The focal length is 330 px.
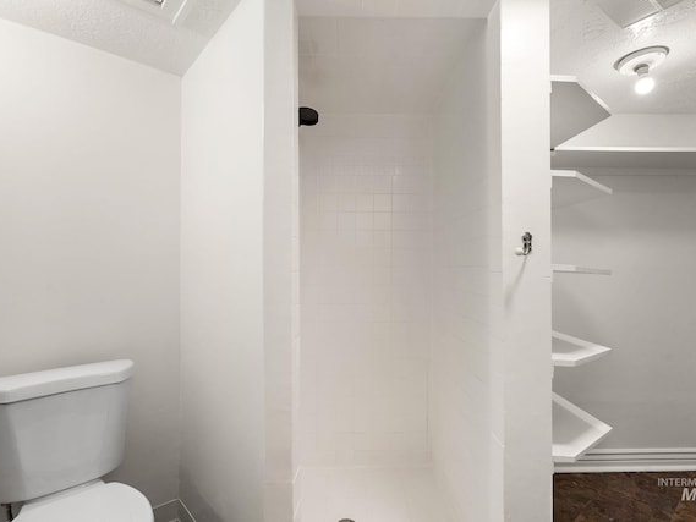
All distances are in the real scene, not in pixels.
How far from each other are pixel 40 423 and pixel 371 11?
1.79 meters

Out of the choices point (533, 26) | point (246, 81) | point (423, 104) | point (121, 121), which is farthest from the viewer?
point (423, 104)

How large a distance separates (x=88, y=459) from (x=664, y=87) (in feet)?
10.3

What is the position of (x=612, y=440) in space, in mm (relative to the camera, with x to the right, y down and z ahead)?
(1664, 1133, 2034)

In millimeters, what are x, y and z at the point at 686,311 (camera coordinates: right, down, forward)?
(2149, 319, 2040)

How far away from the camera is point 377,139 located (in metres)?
2.05

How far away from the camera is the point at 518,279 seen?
3.15ft

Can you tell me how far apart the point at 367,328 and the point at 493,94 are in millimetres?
1413

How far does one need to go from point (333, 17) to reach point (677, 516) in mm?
2758

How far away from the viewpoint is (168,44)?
140cm

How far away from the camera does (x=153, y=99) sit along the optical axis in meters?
1.56

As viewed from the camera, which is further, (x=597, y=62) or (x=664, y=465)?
(x=664, y=465)

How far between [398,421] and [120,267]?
1708 millimetres

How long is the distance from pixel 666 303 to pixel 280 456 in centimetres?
246

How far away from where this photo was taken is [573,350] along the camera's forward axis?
1219mm

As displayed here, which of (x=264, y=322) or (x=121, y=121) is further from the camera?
(x=121, y=121)

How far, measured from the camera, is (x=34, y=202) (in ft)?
4.27

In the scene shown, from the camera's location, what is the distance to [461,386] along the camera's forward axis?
4.58 ft

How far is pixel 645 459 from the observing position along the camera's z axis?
6.62 feet

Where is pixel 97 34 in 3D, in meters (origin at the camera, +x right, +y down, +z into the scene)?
(-1.00, -0.90, 1.34)

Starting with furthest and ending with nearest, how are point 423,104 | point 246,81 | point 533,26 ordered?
point 423,104 > point 246,81 > point 533,26

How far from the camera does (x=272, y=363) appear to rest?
1040mm

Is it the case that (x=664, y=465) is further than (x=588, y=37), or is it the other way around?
(x=664, y=465)
